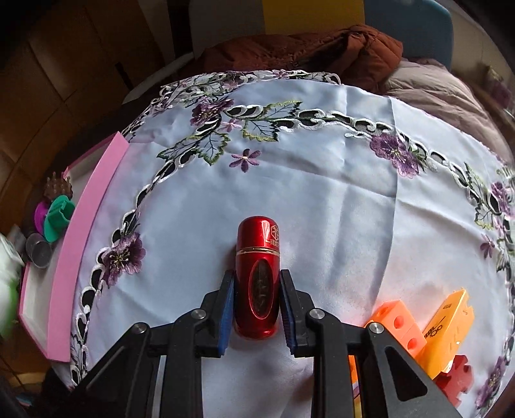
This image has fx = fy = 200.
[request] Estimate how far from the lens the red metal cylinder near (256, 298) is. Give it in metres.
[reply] around 0.098 metres
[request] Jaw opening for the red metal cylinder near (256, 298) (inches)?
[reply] around 0.9 inches
